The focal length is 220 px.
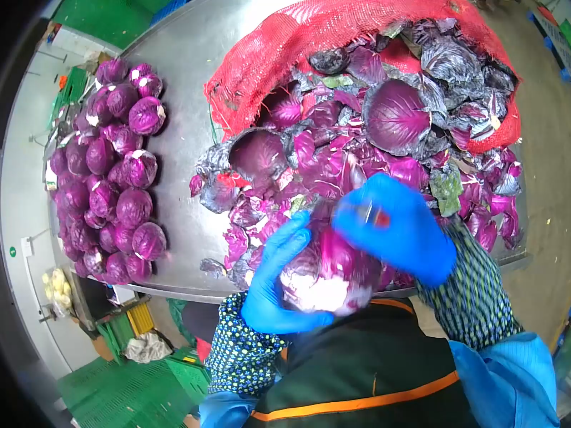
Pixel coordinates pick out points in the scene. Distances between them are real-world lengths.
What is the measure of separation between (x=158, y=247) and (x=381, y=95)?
0.657 meters

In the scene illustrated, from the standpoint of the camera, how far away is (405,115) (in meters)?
0.326

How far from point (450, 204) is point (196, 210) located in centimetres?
57.1

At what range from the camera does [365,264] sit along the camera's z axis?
0.648ft

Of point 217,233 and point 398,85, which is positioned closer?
point 398,85

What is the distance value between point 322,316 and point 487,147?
1.364 feet

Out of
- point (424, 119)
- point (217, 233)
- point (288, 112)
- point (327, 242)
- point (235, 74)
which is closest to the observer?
point (327, 242)

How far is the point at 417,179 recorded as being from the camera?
330 mm

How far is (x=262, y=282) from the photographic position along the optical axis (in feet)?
0.727

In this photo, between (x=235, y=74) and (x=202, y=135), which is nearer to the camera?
(x=235, y=74)

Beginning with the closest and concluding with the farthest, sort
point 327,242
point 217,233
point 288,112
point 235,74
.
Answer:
point 327,242, point 235,74, point 288,112, point 217,233

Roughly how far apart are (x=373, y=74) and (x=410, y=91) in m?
0.154

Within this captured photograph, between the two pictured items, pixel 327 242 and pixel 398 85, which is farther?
pixel 398 85

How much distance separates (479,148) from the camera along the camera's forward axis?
278 mm

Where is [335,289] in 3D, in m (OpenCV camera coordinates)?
(0.045, 0.070, 0.189)

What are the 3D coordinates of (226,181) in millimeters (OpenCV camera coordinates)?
(-131, -71, 471)

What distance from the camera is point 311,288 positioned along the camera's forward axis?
194 millimetres

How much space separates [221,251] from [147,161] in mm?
335

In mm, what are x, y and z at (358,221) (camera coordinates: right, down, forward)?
(65, 7, 188)

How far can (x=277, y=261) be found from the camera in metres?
0.208

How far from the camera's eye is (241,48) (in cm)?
38.2

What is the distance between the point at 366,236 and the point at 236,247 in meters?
0.383

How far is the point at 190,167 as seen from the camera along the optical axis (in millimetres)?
550
